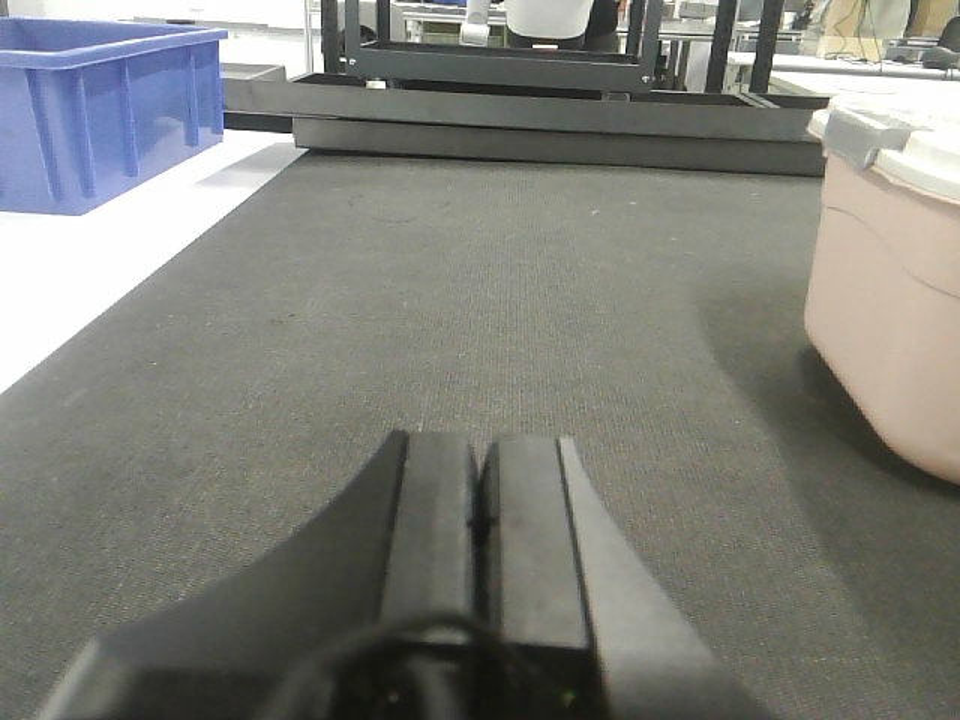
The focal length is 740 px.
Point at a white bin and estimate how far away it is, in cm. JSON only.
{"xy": [881, 318], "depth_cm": 36.6}
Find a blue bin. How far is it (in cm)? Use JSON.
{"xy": [108, 104], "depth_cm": 77.8}
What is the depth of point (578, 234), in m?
0.716
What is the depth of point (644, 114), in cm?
94.3
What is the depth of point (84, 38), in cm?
100.7
